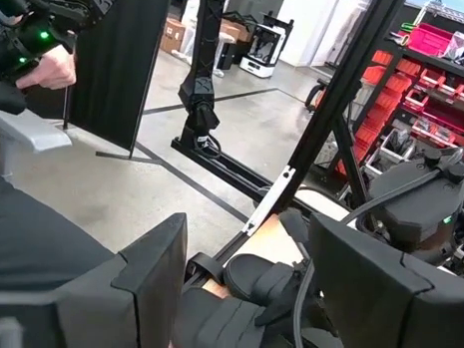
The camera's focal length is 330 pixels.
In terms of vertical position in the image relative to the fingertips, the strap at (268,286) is further down.
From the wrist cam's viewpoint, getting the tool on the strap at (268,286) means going down.
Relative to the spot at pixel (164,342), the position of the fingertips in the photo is higher.
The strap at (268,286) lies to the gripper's right.
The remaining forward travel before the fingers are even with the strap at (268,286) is 25 centimeters.
